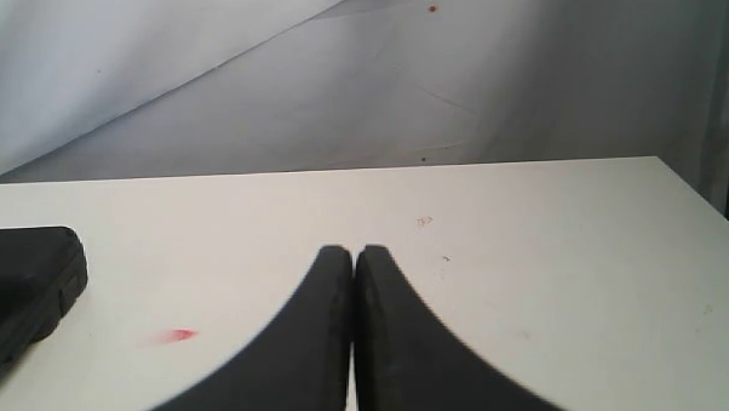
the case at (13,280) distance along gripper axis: 28.5cm
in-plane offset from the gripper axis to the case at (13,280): 24.2cm left, 17.0cm down
